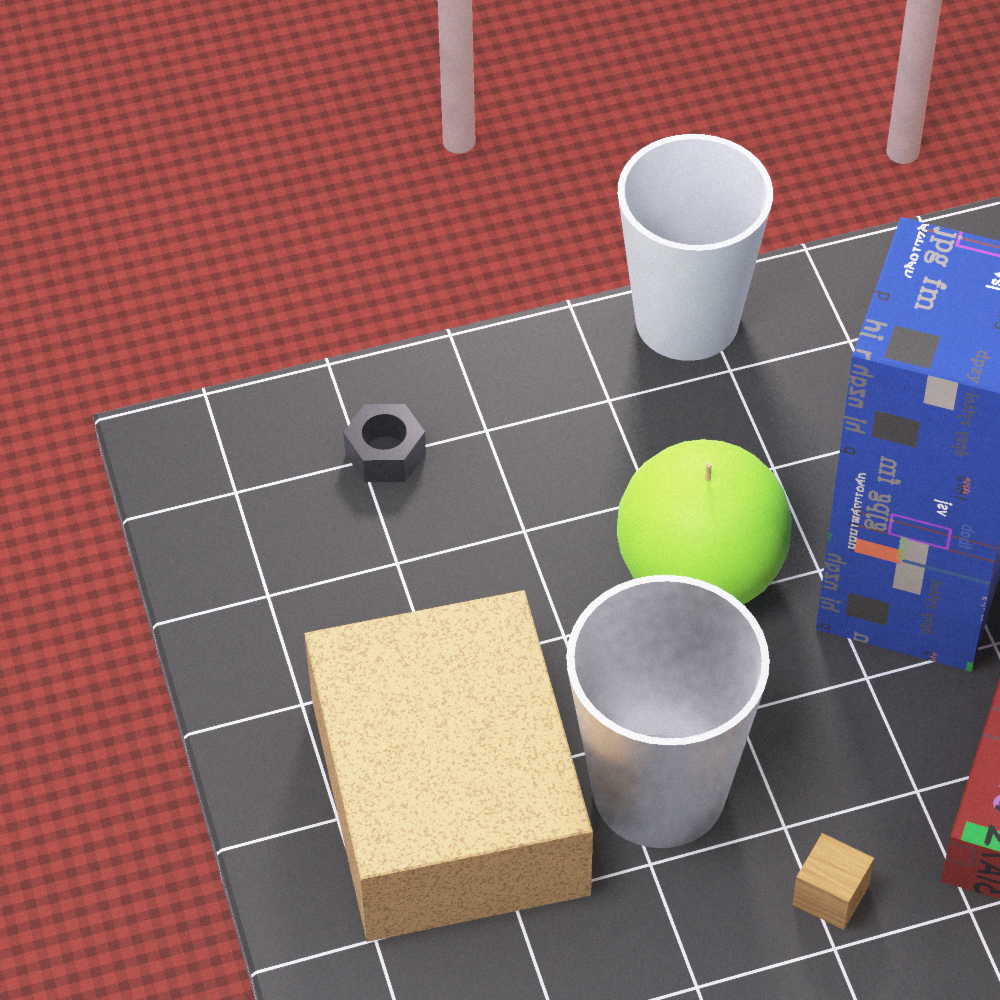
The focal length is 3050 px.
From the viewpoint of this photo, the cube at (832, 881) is 1.24 m away.
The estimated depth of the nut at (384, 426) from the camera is 1.40 m.
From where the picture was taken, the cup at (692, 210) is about 1.42 m away.
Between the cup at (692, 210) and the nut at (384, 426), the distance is 0.18 m.
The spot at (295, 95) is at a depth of 2.65 m.
